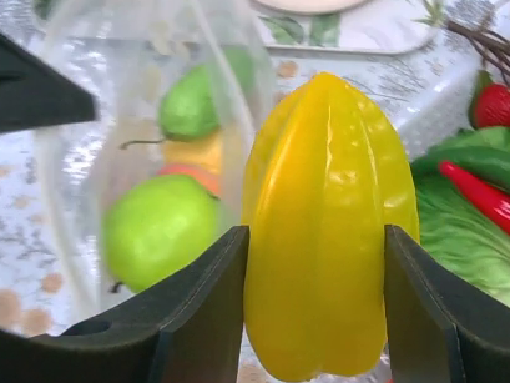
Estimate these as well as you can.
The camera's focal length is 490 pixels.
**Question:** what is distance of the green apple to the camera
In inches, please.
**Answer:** 10.9

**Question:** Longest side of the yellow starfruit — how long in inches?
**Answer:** 3.6

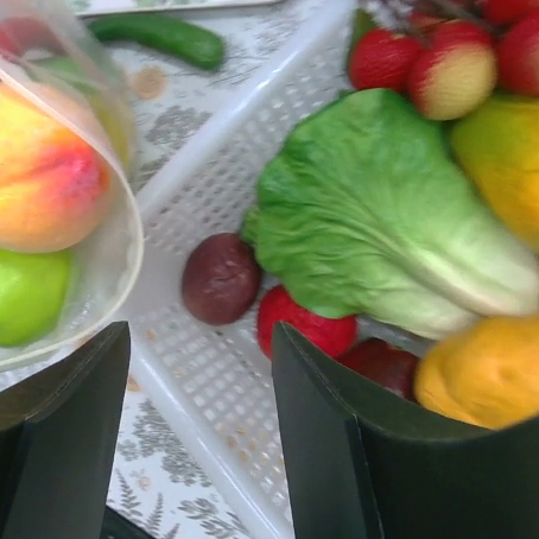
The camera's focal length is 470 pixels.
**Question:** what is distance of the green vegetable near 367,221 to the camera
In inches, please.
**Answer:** 9.7

